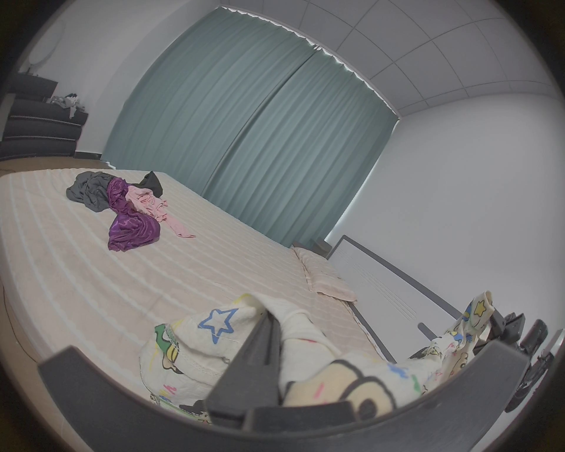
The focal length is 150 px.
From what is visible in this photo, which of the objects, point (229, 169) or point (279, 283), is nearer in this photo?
point (279, 283)

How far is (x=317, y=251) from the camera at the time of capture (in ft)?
5.981

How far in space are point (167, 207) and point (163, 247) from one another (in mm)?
386

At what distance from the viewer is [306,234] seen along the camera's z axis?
75.94 inches

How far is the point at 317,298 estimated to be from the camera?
2.891ft

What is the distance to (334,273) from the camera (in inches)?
50.77

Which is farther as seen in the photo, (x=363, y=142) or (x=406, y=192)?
(x=363, y=142)

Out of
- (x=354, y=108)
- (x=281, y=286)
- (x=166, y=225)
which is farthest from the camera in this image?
(x=354, y=108)

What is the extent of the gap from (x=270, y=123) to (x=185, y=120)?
38.57 inches

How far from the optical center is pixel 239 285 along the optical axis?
584mm

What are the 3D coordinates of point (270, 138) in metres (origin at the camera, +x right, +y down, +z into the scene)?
(-0.114, -0.960, 1.538)

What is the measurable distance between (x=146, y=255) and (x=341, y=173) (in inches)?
77.30

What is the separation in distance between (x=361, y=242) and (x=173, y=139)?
232.3 cm

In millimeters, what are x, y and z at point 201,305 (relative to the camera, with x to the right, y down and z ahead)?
(-229, 227, 377)

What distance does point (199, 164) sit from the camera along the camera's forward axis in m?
1.494

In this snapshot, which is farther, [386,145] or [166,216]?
[386,145]

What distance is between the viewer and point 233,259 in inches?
29.01

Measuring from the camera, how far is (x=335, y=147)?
5.461ft

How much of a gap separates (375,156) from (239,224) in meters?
1.944

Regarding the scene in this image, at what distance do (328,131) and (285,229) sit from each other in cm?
130.4

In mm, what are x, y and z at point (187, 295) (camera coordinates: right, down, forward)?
(-274, 205, 379)

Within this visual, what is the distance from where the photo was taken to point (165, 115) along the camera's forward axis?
4.186 feet

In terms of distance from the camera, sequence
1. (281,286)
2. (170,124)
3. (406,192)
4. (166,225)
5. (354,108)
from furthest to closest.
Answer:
1. (354,108)
2. (170,124)
3. (406,192)
4. (281,286)
5. (166,225)
